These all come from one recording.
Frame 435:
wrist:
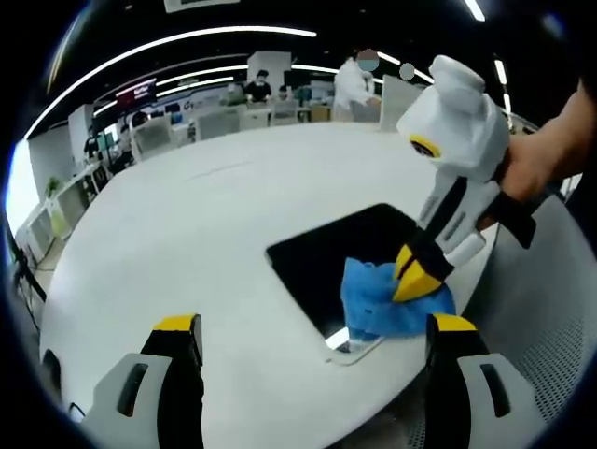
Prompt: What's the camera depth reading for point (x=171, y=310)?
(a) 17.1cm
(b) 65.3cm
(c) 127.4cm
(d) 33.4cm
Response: (a) 17.1cm

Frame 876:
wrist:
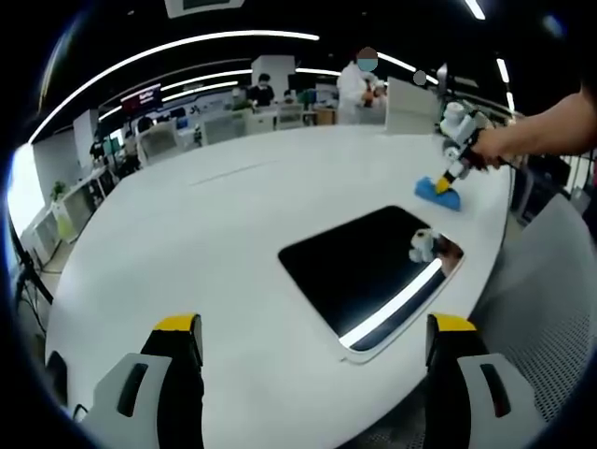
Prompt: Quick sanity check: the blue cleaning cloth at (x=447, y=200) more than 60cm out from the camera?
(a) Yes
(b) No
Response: (b) No

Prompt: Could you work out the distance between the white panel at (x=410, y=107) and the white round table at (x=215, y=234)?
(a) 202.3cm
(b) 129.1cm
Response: (b) 129.1cm

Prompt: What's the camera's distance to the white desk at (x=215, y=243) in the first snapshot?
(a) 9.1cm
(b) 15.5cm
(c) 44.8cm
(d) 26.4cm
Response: (d) 26.4cm

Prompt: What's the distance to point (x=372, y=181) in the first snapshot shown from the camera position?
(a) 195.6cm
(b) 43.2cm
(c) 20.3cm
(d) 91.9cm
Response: (b) 43.2cm

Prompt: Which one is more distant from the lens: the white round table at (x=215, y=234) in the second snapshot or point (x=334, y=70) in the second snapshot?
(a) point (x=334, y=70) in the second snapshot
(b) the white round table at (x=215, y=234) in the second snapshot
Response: (a) point (x=334, y=70) in the second snapshot

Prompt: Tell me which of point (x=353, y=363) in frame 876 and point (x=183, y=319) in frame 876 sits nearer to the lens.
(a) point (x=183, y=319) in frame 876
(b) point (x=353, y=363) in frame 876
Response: (a) point (x=183, y=319) in frame 876

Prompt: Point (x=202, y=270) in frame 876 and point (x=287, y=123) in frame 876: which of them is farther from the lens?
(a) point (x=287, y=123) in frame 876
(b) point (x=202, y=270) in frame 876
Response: (a) point (x=287, y=123) in frame 876

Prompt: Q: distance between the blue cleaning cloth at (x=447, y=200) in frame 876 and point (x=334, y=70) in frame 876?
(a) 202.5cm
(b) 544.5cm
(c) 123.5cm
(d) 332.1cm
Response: (b) 544.5cm

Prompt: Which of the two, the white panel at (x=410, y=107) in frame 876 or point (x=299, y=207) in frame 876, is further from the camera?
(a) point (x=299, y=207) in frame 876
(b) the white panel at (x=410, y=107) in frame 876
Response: (b) the white panel at (x=410, y=107) in frame 876

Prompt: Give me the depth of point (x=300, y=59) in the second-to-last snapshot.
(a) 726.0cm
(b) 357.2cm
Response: (b) 357.2cm

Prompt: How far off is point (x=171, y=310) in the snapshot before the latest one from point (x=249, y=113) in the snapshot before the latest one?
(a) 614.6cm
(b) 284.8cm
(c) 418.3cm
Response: (b) 284.8cm

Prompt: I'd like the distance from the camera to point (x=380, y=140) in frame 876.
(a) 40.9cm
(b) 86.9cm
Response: (b) 86.9cm

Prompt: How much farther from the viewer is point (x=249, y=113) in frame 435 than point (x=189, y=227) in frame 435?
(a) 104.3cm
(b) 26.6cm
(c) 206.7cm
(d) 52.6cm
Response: (c) 206.7cm

